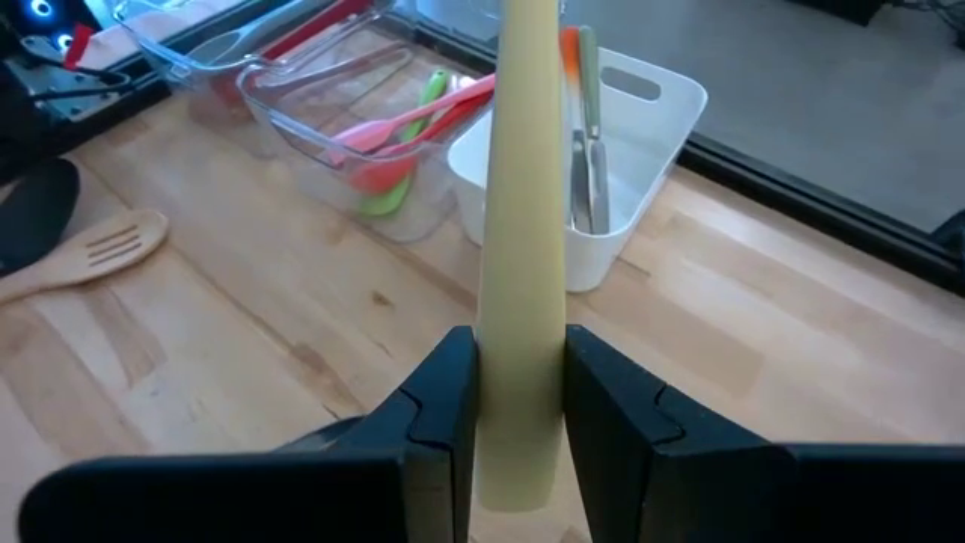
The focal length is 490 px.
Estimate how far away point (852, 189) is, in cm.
160.6
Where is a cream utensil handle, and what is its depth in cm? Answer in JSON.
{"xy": [520, 332], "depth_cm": 9.8}
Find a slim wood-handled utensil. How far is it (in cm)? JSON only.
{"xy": [112, 246], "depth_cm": 40.4}
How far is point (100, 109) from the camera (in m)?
0.49
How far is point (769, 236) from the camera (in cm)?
40.8
